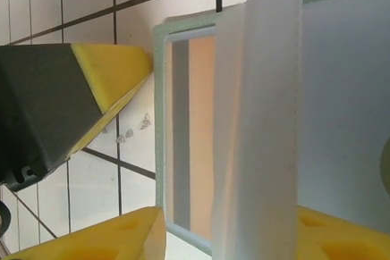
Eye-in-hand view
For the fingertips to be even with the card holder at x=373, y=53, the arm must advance 2.5 centimeters.
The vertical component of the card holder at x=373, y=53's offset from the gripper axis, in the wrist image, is 3.8 centimeters up.
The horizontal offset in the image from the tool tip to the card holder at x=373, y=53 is 4.3 centimeters to the right.
